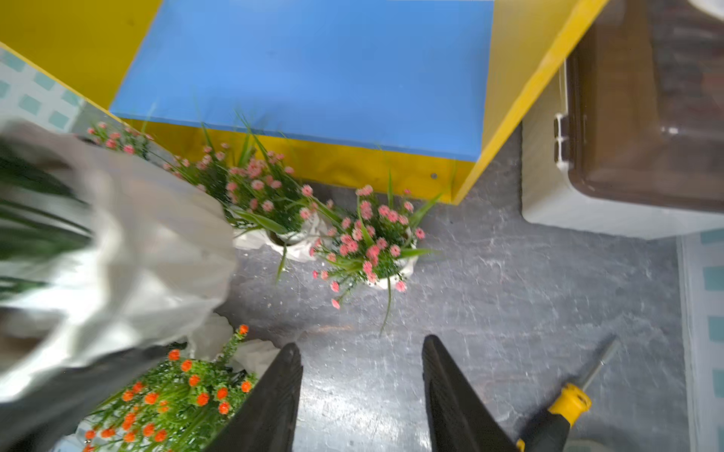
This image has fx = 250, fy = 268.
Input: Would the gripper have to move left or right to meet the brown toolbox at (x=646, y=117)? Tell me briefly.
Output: Easy: right.
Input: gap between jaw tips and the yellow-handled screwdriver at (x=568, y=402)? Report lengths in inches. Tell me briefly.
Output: My estimate: 13.8 inches.
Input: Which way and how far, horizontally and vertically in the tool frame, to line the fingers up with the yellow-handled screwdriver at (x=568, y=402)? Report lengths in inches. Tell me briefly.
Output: Move 9.6 inches right and 8.7 inches down.
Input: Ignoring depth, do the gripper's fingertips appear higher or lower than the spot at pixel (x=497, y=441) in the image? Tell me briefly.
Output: In the image, the gripper's fingertips appear higher than the spot at pixel (x=497, y=441).
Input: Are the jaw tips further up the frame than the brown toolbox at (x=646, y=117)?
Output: No.
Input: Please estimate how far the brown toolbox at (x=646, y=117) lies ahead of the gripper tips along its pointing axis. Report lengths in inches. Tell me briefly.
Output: 5.1 inches along the approach axis.
